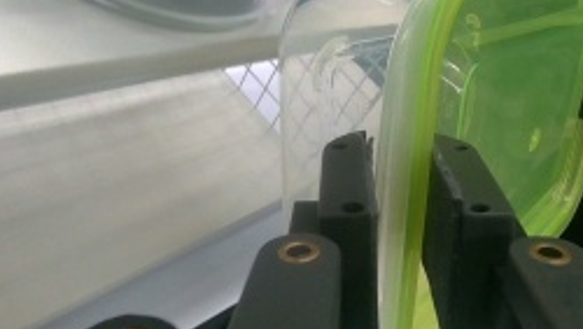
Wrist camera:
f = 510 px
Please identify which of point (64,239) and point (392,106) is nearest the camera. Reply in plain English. Comparing point (64,239) and point (392,106), the smaller distance from the camera belongs to point (392,106).
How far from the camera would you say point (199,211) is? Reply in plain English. From the lens, point (199,211) is about 390 millimeters away.
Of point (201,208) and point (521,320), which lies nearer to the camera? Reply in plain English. Of point (201,208) and point (521,320), the one in front from the camera's view is point (521,320).
